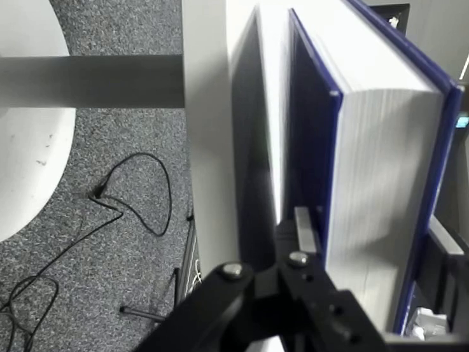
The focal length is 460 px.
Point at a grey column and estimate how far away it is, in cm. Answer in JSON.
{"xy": [81, 82], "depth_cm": 76.3}
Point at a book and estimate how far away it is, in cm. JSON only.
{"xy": [361, 98], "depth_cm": 12.9}
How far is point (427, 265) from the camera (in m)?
0.148
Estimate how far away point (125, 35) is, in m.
1.412
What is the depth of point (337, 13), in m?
0.212
